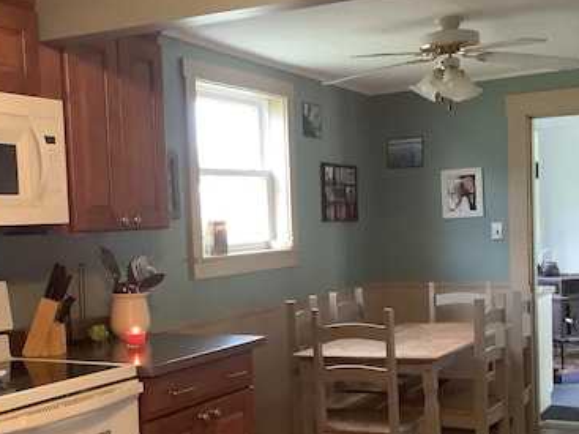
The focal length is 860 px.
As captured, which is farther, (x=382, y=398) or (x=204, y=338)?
(x=382, y=398)

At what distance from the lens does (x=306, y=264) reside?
5.17 m

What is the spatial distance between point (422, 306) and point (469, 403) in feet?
6.05

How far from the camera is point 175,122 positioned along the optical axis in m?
4.05

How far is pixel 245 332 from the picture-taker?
446cm

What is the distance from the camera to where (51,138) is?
2.89 metres

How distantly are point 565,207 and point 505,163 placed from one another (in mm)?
3768

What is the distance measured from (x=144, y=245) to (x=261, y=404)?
1244 millimetres

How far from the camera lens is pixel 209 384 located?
3.10 meters

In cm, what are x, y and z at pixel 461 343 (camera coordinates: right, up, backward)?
(83, -61, -418)

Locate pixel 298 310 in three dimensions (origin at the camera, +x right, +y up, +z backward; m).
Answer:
(0.05, -0.53, -4.92)

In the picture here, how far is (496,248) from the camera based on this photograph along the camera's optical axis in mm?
5711

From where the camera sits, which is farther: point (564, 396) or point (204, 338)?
point (564, 396)

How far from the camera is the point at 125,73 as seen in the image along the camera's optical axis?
3278mm

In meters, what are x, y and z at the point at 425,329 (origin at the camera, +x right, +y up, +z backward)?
(0.74, -0.62, -4.75)

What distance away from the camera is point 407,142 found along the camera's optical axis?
6.04 metres

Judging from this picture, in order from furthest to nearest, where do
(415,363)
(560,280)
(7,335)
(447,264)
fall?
(560,280), (447,264), (415,363), (7,335)

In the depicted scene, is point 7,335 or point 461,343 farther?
point 461,343

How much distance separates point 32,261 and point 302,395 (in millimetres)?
1566

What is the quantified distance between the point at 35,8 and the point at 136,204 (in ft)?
2.64

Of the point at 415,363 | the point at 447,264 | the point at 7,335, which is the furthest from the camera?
the point at 447,264

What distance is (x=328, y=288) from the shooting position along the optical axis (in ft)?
17.9

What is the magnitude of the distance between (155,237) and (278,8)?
5.20 ft
